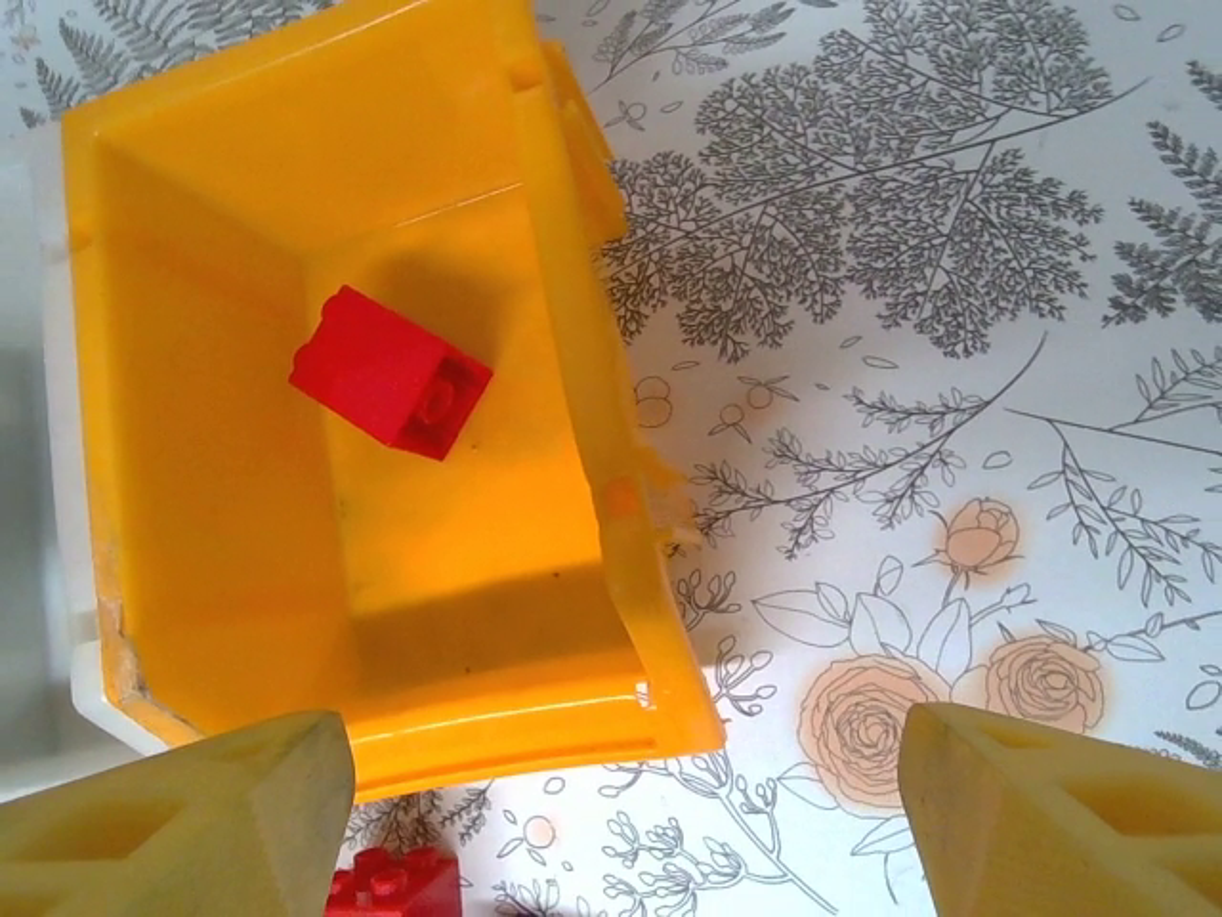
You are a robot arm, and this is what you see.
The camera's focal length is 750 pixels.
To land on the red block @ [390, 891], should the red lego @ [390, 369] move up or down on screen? down
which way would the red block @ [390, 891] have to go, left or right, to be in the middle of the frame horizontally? right
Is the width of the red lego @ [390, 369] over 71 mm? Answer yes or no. no
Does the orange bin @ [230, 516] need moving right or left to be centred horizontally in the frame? right
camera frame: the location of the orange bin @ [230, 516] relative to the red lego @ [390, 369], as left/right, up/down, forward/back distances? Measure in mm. left 38 mm, down 39 mm, back 9 mm
